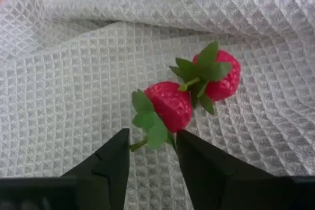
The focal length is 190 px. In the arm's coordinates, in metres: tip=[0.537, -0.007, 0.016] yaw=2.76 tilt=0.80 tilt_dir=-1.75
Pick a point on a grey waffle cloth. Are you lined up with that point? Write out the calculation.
Grey waffle cloth: at (42, 87)
Going straight down, the gripper lands at: (157, 136)
Offset right in the picture ~ -0.085 m
Offset up in the picture ~ 0.041 m
Picture right, in the arm's axes = (cos(yaw), sin(yaw)) = (cos(2.76), sin(2.76)) = (-0.928, 0.372)
Picture up, in the arm's axes = (-sin(yaw), cos(yaw)) = (-0.372, -0.928)
Move = offset right * picture right + offset up * picture up = -0.085 * (-0.928, 0.372) + 0.041 * (-0.372, -0.928) = (0.064, -0.070) m
New position = tip + move = (0.537, -0.007) + (0.064, -0.070) = (0.601, -0.077) m
Length of the move = sqrt(0.064**2 + (-0.070)**2) = 0.095 m
Lined up (within 0.02 m)? 0.095 >= 0.02, so no
